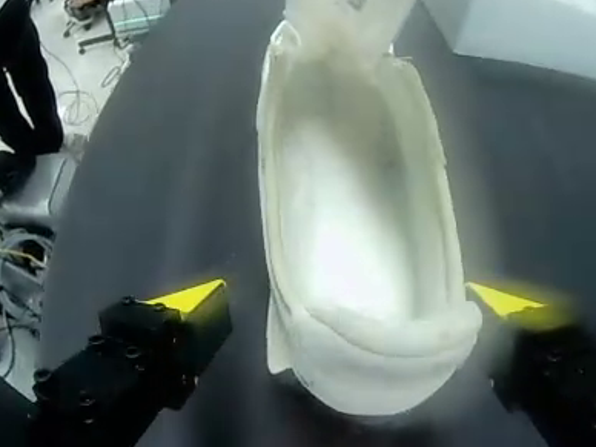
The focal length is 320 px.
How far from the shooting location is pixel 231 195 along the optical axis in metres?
0.220

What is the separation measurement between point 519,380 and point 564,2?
37.6 cm

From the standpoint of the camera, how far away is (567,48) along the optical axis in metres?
0.247

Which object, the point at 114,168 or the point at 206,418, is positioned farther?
the point at 114,168

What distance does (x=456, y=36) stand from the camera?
0.271 meters

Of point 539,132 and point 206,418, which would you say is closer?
point 206,418

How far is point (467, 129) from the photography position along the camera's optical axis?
0.238 metres

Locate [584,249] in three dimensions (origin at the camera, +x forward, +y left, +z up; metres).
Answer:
(0.182, -0.221, -0.032)

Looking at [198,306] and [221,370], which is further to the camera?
[221,370]

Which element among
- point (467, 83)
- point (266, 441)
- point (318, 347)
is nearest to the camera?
point (318, 347)

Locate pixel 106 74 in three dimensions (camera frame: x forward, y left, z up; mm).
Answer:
(1474, 1129, 770)

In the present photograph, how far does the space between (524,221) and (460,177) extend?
0.062m

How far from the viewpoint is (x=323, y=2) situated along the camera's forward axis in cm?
13.3

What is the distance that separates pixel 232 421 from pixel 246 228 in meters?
0.122

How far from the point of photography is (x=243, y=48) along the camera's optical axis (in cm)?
29.9

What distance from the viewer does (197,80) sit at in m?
0.279

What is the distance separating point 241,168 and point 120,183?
0.102 metres

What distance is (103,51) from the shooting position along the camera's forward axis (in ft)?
5.236

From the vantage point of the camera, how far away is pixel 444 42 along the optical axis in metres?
0.299

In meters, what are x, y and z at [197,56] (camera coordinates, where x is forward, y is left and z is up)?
(0.299, 0.113, 0.169)

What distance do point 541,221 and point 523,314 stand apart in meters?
0.179

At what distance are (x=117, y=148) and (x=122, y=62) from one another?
1.752 metres

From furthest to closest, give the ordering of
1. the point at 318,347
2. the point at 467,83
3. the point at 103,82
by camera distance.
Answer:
the point at 103,82, the point at 467,83, the point at 318,347
